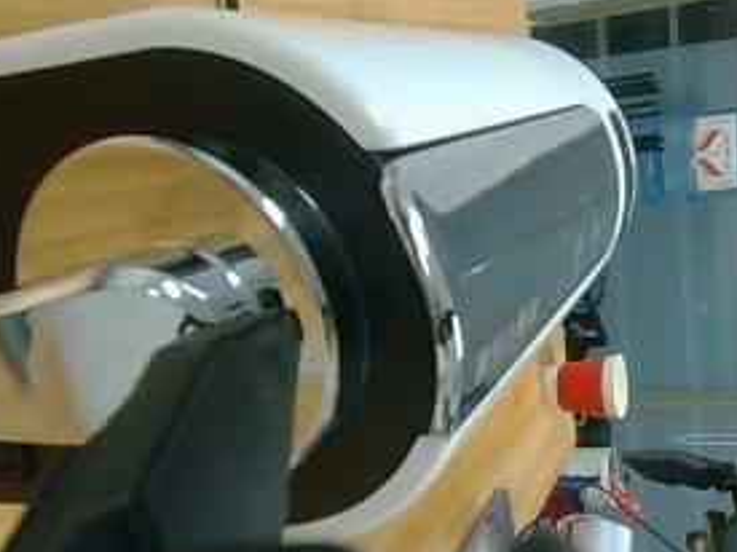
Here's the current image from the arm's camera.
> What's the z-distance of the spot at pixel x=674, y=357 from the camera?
2.47 meters
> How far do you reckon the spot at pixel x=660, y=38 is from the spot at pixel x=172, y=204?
2.45 meters
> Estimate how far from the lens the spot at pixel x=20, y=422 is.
0.14 meters
